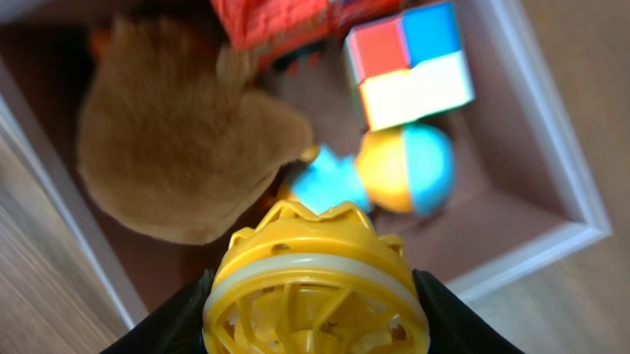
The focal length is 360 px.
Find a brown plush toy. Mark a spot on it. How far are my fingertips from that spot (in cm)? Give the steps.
Where the fingertips would meet: at (317, 286), depth ≈ 9.5 cm
Brown plush toy: at (188, 139), depth ≈ 14.6 cm
Ahead = object depth - fingertip depth = 14.6 - 9.5 = 5.1 cm
Right of the fingertips ≈ -5.3 cm
Down from the fingertips ≈ -4.1 cm
Straight-line distance = √(ahead² + right² + down²) = √(5.1² + (-5.3)² + (-4.1)²) = 8.4 cm
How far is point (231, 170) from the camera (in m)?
0.149
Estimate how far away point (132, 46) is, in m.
0.157
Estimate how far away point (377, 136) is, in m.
0.193
